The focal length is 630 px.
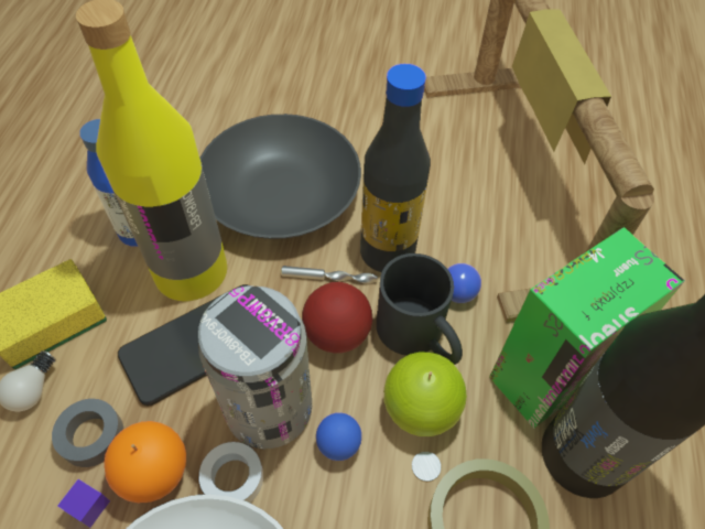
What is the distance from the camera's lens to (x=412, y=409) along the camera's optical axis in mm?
520

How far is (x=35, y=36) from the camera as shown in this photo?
0.872 meters

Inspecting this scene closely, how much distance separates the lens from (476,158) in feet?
2.484

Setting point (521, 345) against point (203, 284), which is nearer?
point (521, 345)

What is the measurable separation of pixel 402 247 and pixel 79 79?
1.645 ft

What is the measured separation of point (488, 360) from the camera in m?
0.607

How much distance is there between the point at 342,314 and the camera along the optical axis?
0.561 metres

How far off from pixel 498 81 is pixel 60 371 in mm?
616

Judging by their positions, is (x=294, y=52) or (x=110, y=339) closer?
(x=110, y=339)

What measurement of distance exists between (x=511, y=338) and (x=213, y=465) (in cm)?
27.1

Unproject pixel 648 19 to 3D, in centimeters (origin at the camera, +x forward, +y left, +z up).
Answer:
(91.8, -43.1, 35.7)

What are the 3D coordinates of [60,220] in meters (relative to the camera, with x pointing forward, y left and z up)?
(0.694, 0.320, 0.048)

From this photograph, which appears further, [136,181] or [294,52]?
[294,52]

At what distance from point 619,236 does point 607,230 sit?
0.047m

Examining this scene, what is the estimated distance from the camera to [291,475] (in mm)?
544

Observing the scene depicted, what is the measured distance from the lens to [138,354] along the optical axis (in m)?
0.597

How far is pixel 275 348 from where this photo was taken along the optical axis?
1.449ft

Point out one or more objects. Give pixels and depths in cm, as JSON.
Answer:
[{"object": "bulb", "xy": [24, 384], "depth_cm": 55.2}, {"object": "ball", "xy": [338, 436], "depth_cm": 52.4}, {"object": "mug", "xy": [416, 294], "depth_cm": 63.5}]
